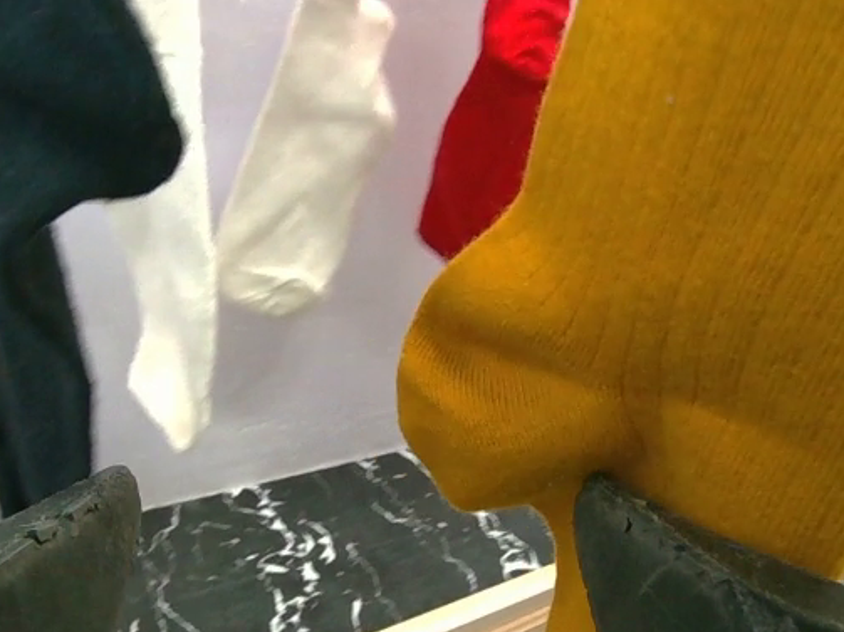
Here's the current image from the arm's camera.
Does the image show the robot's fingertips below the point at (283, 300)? Yep.
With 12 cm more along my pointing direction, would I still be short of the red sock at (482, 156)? yep
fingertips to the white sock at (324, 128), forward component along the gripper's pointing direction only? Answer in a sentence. Along where the gripper points, the separation between its tips and the white sock at (324, 128) is 23.2 cm.
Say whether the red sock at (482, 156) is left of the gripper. nope
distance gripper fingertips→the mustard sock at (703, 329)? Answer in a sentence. The distance separating the mustard sock at (703, 329) from the fingertips is 7.3 cm.
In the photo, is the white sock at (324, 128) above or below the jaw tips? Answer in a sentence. The white sock at (324, 128) appears above the jaw tips in the photo.
